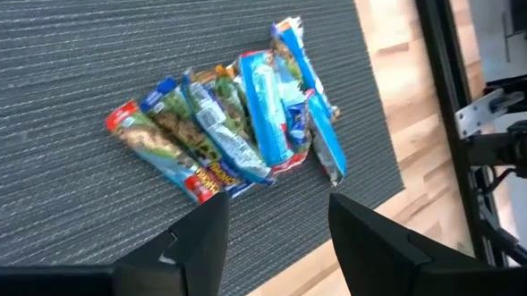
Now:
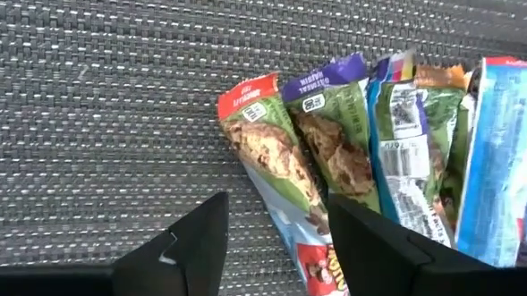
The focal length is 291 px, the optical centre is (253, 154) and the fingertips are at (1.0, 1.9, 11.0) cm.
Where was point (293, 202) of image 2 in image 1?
[166, 157]
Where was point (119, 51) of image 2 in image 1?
[41, 117]
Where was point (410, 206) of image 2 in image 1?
[223, 137]
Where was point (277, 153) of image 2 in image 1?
[148, 137]
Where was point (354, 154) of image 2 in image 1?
[188, 124]
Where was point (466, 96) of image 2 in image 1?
[236, 76]
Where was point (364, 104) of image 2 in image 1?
[182, 98]
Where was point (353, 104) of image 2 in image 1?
[177, 100]
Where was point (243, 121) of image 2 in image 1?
[123, 127]
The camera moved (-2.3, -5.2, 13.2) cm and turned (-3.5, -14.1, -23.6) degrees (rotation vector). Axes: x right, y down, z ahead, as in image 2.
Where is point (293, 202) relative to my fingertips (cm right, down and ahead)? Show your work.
Match in image 1: (166, 157)
Lens distortion: small
Corrected for the turn = (166, 157) rotated by (3.5, 14.1, 23.6) degrees = (247, 120)
Parallax in y = 120 - 202 = -82 px
Pixels from centre = 120 - 154 = -34 px
Depth = (focal length × move down - pixels from centre × move ahead) / parallax = (291 × (-5.2) - (-34) × 13.2) / (-82) = (-1513.2 - (-448.8)) / (-82) = -1064.4 / (-82) = 13.0 cm
Right of the camera = (x - centre x) × depth / focal length = (293 - 253) × 13.0 / 291 = 1.8 cm
Down from the camera = (y - centre y) × depth / focal length = (202 - 154) × 13.0 / 291 = 2.1 cm
Offset = (right, down, depth) - fingertips = (1.8, 2.1, 13.0) - (1.0, 1.9, 11.0) = (0.8, 0.2, 2.0) cm
Would the fingertips close on that exact spot? no
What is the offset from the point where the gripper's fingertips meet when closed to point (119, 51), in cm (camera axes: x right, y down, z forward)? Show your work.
Match in image 1: (41, 117)
Lens distortion: small
Corrected for the turn = (41, 117) rotated by (3.5, 14.1, 23.6) degrees = (162, 45)
Parallax in x = 162 - 119 = 43 px
Pixels from centre = 162 - 253 = -91 px
Depth = (focal length × move right - pixels from centre × move ahead) / parallax = (291 × (-2.3) - (-91) × 13.2) / 43 = (-669.3 - (-1201.2)) / 43 = 531.9 / 43 = 12.4 cm
Right of the camera = (x - centre x) × depth / focal length = (119 - 253) × 12.4 / 291 = -5.7 cm
Down from the camera = (y - centre y) × depth / focal length = (51 - 154) × 12.4 / 291 = -4.4 cm
Offset = (right, down, depth) - fingertips = (-5.7, -4.4, 12.4) - (1.0, 1.9, 11.0) = (-6.7, -6.3, 1.4) cm
Would the fingertips close on that exact spot? no
